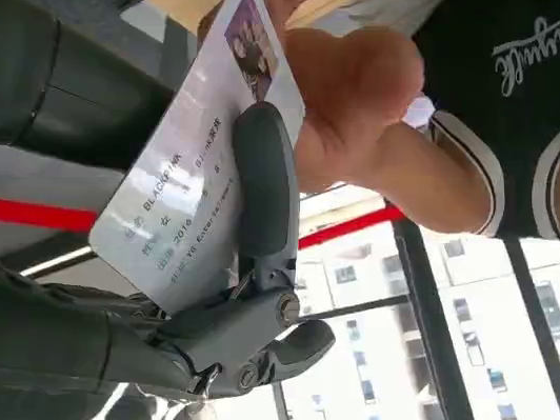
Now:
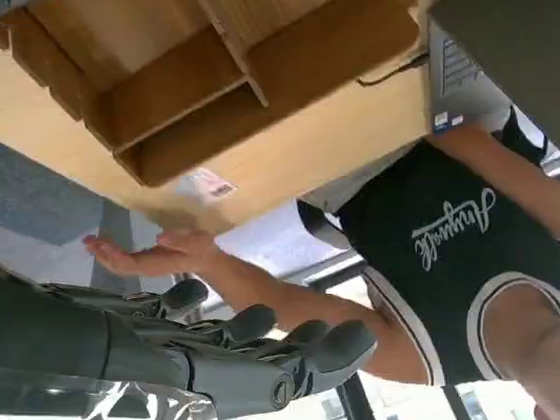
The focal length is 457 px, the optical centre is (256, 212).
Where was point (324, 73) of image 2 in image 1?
out of view
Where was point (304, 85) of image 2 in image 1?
out of view
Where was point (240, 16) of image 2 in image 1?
out of view
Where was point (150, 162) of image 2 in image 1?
out of view
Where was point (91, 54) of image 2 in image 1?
out of view
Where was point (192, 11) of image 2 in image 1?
out of view
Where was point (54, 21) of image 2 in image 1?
out of view
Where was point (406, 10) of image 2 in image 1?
out of view
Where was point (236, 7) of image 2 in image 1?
out of view
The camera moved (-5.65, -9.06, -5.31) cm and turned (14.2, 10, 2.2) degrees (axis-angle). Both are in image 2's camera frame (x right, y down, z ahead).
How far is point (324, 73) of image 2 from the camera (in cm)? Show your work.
In image 1: out of view, so can't triangulate
Depth by eye: about 26.8 cm
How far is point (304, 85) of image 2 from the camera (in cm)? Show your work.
In image 1: out of view, so can't triangulate
Depth by eye: about 27.1 cm
